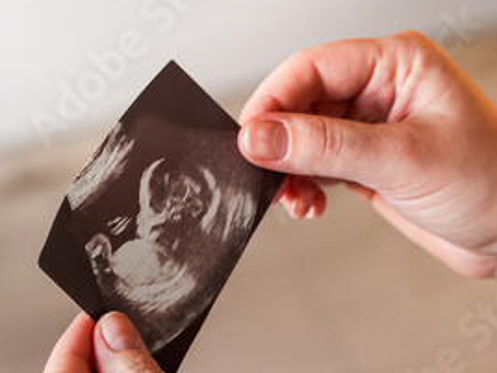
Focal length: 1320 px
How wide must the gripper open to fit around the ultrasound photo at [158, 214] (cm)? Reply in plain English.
The true width of the ultrasound photo at [158, 214] is 7.0 cm.
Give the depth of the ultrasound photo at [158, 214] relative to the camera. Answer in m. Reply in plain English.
The ultrasound photo at [158, 214] sits 0.516 m from the camera.
